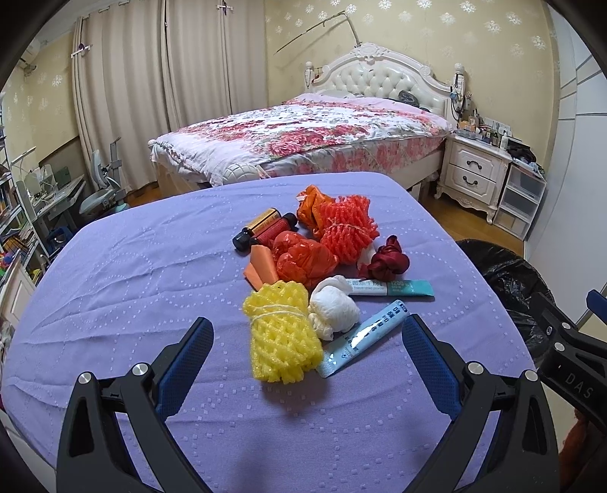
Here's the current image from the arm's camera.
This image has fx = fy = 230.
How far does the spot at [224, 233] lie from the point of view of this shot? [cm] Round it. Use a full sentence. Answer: Along the camera's viewing axis, the spot at [224, 233] is 30 cm out.
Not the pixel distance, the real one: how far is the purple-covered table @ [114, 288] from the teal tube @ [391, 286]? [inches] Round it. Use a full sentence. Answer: Taking depth into account, the purple-covered table @ [114, 288] and the teal tube @ [391, 286] are 13 in apart.
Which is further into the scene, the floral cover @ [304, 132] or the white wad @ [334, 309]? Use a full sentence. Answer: Of the floral cover @ [304, 132] and the white wad @ [334, 309], the one sitting further away is the floral cover.
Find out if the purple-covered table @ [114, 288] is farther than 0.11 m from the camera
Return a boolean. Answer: True
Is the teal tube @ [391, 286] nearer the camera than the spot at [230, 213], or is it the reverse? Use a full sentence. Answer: Of the teal tube @ [391, 286] and the spot at [230, 213], nearest the camera position is the teal tube @ [391, 286].
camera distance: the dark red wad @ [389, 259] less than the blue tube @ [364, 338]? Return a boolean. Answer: False
